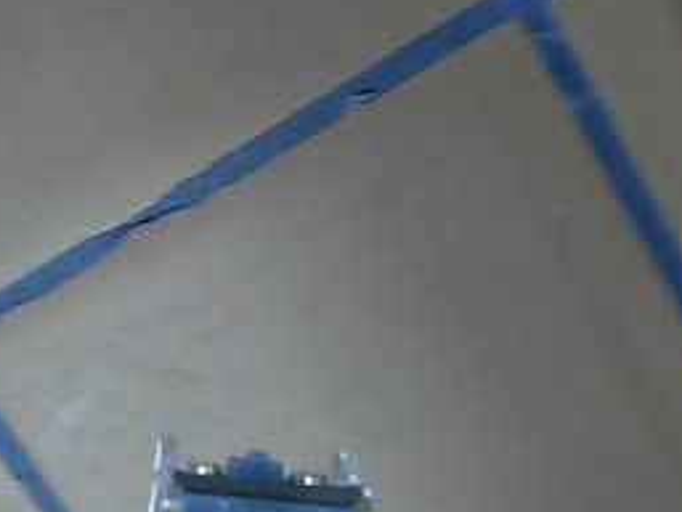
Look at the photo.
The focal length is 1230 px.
the point at (157, 396) to the point at (208, 165) straight line (m) ... 0.091
distance the point at (412, 25) to the point at (640, 123) (m) ... 0.079
straight-line distance the point at (471, 91) to the point at (532, 287) (m) ... 0.071
the point at (157, 396) camera depth (m) ... 0.447
